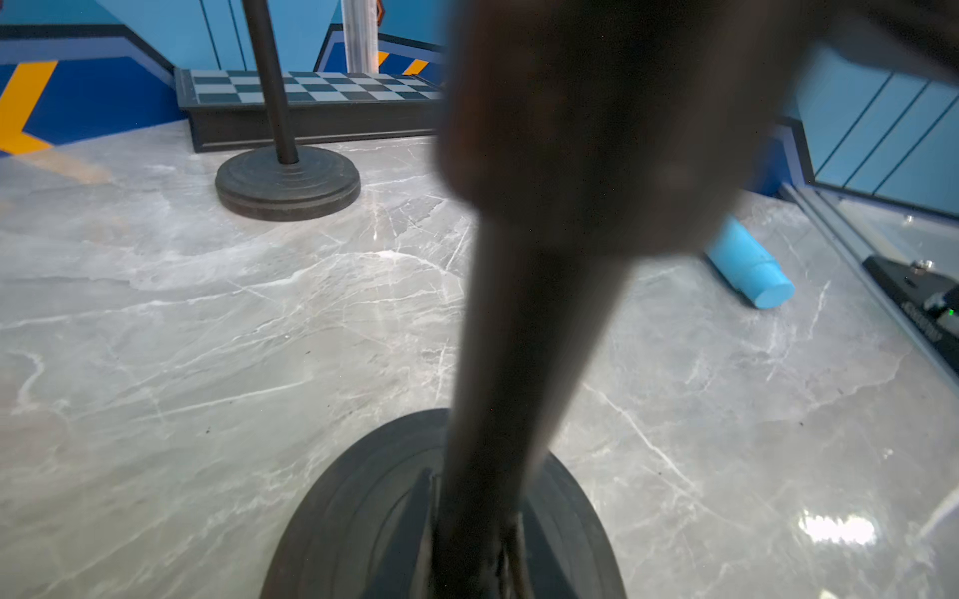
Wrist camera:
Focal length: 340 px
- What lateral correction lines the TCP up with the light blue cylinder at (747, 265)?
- Roughly 0.210 m right for the light blue cylinder at (747, 265).
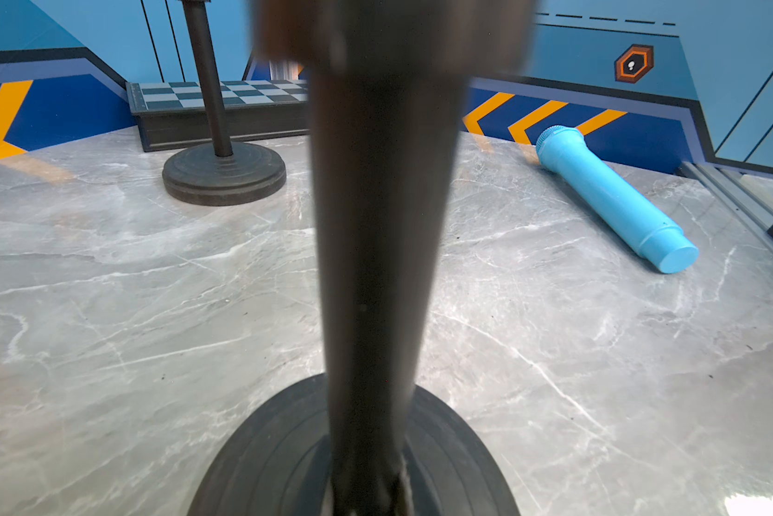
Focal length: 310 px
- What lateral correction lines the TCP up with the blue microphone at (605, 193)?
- Roughly 0.229 m right for the blue microphone at (605, 193).
